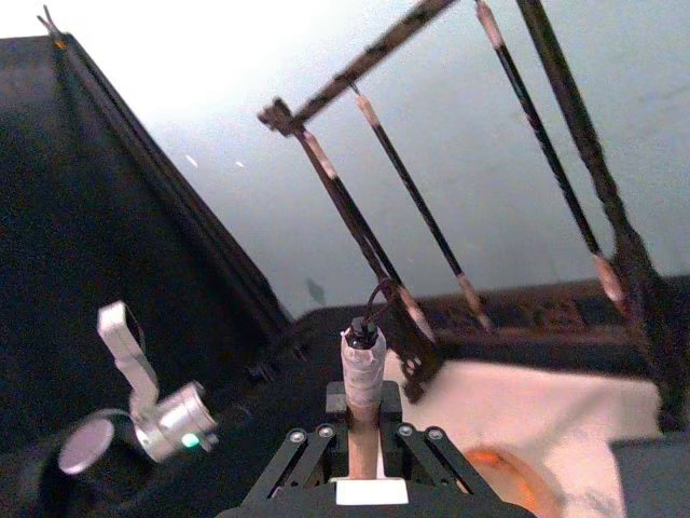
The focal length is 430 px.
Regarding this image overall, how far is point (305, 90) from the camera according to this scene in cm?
62.3

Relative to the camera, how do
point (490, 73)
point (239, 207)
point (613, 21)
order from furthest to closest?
1. point (239, 207)
2. point (490, 73)
3. point (613, 21)

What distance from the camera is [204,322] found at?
1.042m

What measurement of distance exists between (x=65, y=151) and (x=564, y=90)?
1.022 meters

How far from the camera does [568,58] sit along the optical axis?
1.269 ft

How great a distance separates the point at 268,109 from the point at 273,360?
0.276 meters

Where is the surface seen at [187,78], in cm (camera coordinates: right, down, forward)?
(-29.7, -34.6, 80.6)

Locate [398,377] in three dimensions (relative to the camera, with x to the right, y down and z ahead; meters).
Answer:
(0.073, 0.155, 0.558)

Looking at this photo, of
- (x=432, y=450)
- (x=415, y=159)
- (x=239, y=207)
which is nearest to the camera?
(x=432, y=450)

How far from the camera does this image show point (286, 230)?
0.902 m

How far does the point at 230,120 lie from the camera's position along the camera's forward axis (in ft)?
2.612

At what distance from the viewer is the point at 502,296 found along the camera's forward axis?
0.381 m

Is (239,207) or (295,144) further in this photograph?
(239,207)

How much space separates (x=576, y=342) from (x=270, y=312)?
2.863 feet

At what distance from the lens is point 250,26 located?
2.046ft

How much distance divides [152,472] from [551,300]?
44.4cm

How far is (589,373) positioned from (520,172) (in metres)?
0.229

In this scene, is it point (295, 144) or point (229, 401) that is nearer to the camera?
point (229, 401)

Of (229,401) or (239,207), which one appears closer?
(229,401)

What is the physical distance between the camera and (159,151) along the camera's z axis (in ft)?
3.426

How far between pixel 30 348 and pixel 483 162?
0.900 meters

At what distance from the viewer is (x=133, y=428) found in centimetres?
44.9

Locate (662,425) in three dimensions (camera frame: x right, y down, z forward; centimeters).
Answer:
(22.0, 11.5, 29.0)
